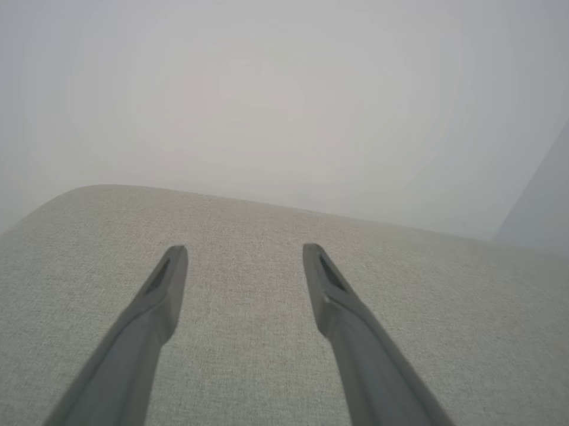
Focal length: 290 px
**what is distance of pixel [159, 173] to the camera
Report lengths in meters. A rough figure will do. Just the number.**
0.66

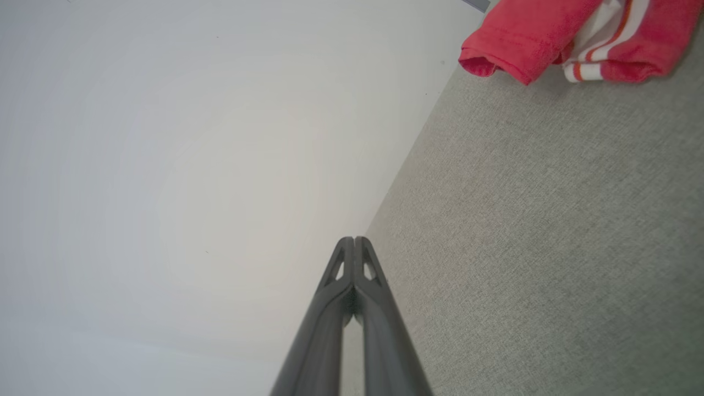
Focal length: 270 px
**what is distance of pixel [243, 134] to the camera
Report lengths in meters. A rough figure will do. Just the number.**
0.55

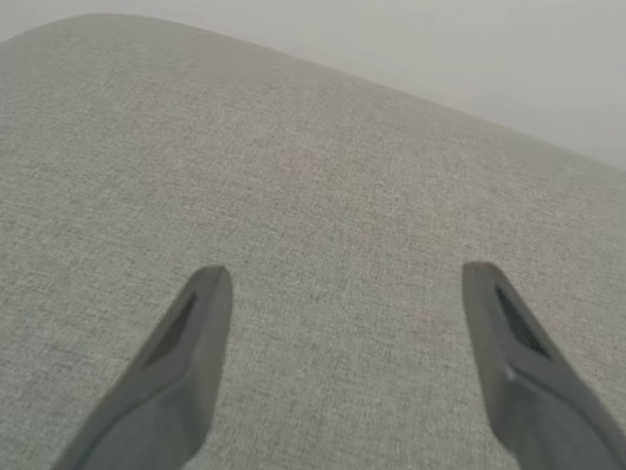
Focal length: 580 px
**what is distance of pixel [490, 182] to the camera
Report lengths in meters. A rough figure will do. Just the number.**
0.36

